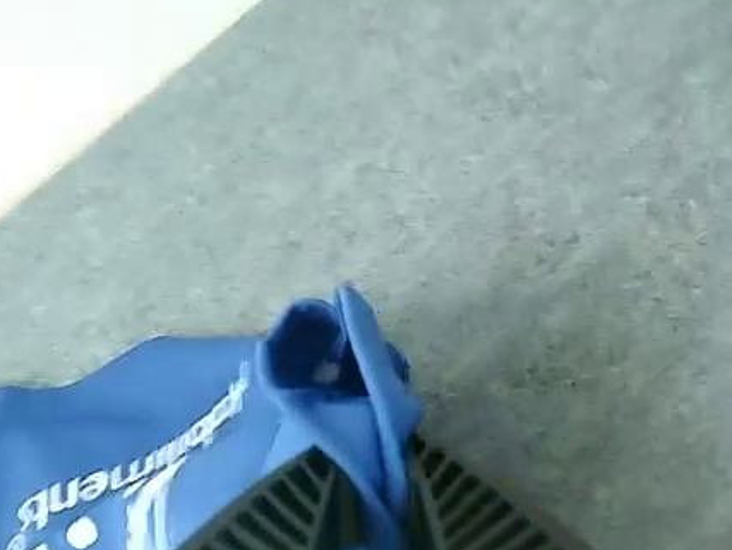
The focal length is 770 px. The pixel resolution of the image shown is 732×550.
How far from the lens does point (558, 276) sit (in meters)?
0.353

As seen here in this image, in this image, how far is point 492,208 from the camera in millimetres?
385

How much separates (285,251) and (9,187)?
0.679 ft

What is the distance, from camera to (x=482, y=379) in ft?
1.124

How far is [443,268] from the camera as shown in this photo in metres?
0.378

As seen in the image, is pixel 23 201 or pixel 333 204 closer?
pixel 333 204

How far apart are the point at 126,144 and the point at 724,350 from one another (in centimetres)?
37.1

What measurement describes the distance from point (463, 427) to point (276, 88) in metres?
0.250

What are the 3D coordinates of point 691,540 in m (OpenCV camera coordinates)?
(0.123, 0.101, 0.281)

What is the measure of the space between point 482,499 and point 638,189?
0.287m

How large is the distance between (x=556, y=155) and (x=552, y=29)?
8.3cm

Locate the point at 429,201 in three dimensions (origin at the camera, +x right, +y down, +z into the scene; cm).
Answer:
(3.3, -3.8, 40.1)

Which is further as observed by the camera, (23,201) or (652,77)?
(23,201)

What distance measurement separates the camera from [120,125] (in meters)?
0.512

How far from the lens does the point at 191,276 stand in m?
0.432

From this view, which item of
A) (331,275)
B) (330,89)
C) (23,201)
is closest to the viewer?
(331,275)

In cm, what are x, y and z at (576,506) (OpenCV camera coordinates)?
(8.5, 9.3, 30.2)

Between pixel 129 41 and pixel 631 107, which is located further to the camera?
pixel 129 41

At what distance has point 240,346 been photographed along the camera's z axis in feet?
1.166

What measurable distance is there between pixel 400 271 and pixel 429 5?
179mm

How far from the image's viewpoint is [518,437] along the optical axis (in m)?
0.324

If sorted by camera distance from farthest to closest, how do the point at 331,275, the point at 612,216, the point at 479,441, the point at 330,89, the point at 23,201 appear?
1. the point at 23,201
2. the point at 330,89
3. the point at 331,275
4. the point at 612,216
5. the point at 479,441

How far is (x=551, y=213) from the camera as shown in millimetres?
371
